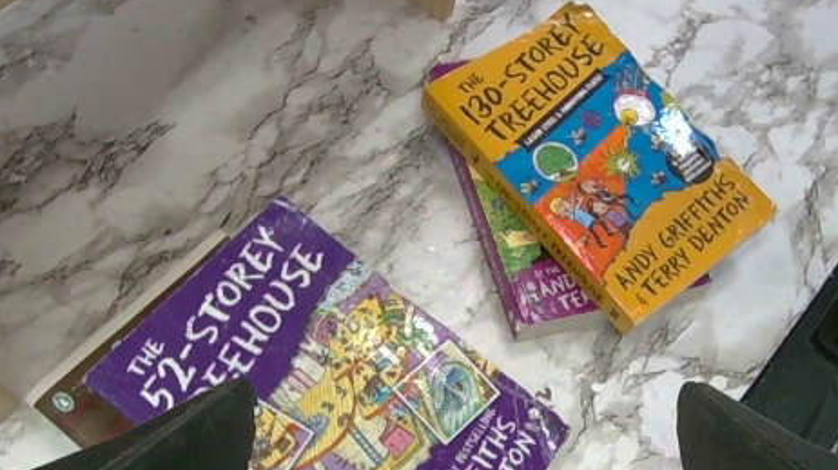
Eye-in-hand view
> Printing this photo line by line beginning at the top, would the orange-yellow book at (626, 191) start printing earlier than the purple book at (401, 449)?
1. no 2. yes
2. yes
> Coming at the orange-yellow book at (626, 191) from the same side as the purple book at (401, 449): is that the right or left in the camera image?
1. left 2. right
1. left
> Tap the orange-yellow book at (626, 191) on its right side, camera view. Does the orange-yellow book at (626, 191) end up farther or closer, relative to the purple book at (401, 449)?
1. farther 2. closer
2. closer
